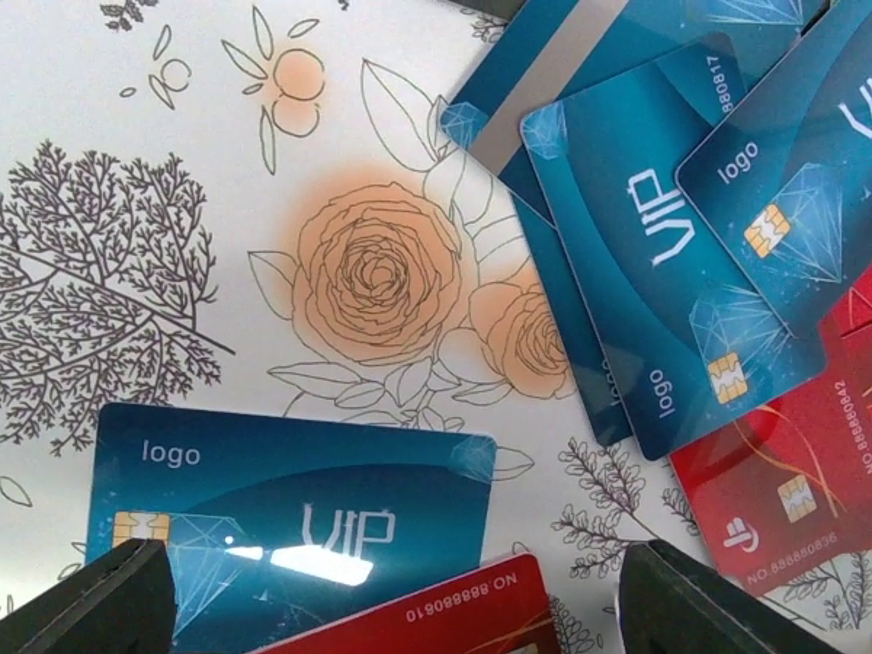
In a Ken Burns effect going from the red card at (x=785, y=475) to the blue VIP card at (x=319, y=516), does the view drift right or left?
=> Left.
Which side of the blue VIP card at (x=319, y=516), left or right in the camera view, faces away from the red card at (x=785, y=475)?
=> Left.
